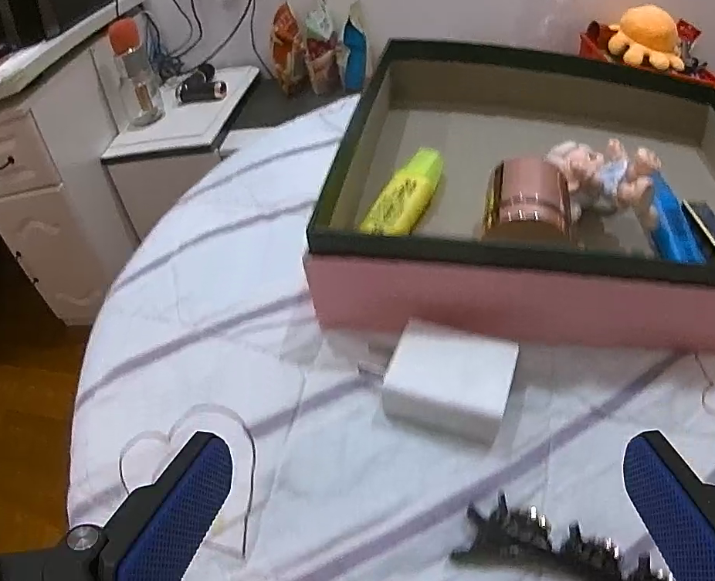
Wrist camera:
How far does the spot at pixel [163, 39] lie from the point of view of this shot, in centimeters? The spot at pixel [163, 39] sits about 110.5 cm away.
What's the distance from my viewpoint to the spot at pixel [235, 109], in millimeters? Its depth is about 1034 mm.
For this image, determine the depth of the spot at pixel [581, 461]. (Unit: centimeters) Roughly 17.2 cm from the viewpoint.
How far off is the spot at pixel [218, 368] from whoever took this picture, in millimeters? Its depth is about 218 mm.
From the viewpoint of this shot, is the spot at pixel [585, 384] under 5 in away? No.
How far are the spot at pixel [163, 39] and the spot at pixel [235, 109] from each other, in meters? I'd say 0.381 m.
